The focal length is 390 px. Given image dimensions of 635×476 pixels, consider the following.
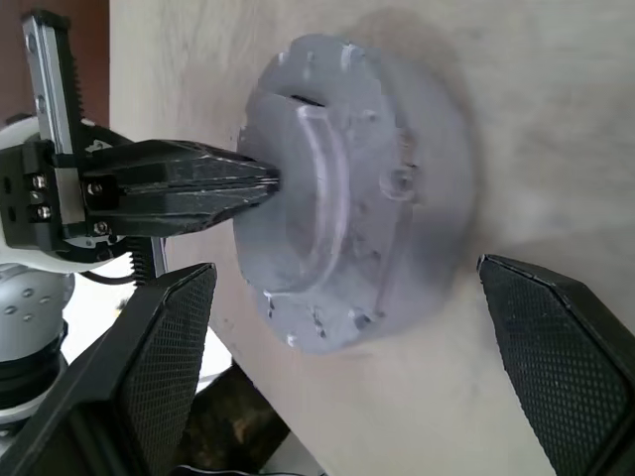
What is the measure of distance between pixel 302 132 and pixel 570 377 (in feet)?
0.256

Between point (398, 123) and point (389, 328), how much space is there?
2.14 inches

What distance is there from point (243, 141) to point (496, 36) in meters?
0.081

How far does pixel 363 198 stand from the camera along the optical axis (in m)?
0.094

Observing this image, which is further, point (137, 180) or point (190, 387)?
point (137, 180)

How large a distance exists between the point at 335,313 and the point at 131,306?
2.18 inches

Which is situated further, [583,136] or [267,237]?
[267,237]

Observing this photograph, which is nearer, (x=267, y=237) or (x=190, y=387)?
(x=190, y=387)

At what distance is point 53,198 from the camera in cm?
12.8

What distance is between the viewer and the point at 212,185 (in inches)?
4.53

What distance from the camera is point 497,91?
0.315 feet

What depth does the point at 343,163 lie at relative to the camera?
97 mm

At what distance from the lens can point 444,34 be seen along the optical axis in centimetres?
10.6

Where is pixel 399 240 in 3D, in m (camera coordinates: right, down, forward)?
(0.020, 0.001, 0.091)

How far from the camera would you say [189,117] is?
26.0cm

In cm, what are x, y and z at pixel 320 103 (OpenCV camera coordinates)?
(0.2, -3.5, 10.3)

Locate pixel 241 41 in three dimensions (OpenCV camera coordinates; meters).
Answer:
(-0.037, -0.099, 0.197)

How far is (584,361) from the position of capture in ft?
0.209

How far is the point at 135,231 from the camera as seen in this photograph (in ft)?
0.435

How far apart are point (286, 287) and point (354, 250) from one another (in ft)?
0.096

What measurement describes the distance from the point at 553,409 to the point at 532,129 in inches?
2.39
